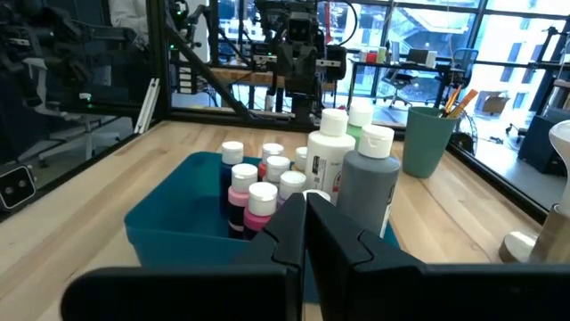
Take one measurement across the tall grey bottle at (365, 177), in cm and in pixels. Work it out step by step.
Physical span ~ 4.6 cm
Edge pixels: (342, 173), (395, 184)
Apparent span = sqrt((395 - 342)**2 + (184 - 173)**2) = 54 px
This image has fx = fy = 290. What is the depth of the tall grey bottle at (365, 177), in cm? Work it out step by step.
Depth = focal length * physical span / apparent span = 290 * 4.6 / 54 = 24.7 cm
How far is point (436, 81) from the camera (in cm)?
494.9
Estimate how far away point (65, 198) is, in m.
0.400
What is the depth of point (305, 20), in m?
0.541
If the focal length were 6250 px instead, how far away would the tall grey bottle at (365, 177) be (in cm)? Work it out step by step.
Depth = focal length * physical span / apparent span = 6250 * 4.6 / 54 = 532.4 cm
